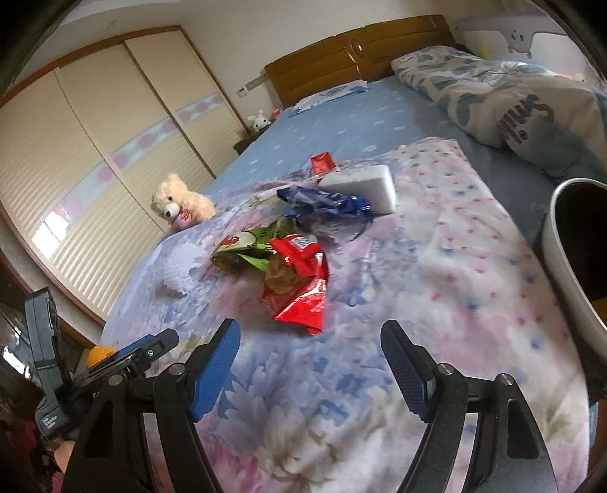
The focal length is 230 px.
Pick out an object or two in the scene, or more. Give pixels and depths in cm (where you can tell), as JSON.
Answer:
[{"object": "rolled quilt", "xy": [512, 102]}, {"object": "white foam block", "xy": [366, 186], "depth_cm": 22.2}, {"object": "white foam net", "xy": [180, 267]}, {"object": "red snack bag", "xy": [302, 283], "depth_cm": 18.5}, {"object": "blue wrapper", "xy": [322, 201], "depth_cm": 22.1}, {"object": "green wrapper", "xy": [247, 248], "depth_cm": 26.9}]

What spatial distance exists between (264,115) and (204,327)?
2.511 m

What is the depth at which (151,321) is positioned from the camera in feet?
1.080

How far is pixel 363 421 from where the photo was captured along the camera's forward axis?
11.8 centimetres

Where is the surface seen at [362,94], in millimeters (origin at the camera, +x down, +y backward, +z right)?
(-1101, -1239, 360)

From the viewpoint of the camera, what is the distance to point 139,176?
126.4 cm

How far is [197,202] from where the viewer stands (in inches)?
23.17

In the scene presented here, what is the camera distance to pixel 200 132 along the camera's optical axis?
1766 mm

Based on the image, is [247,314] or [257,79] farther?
[257,79]

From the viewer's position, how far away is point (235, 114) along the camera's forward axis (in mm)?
2158

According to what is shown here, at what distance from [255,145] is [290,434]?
4.888 feet

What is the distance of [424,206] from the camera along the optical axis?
22.1 centimetres

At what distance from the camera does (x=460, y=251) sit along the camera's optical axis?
167 mm

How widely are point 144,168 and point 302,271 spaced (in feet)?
5.814

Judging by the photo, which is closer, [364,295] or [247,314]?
[364,295]

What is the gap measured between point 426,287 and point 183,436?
0.175 meters

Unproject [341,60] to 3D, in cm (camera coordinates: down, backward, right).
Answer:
(-174.6, -147.6, 28.5)

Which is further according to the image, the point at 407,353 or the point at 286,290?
the point at 286,290
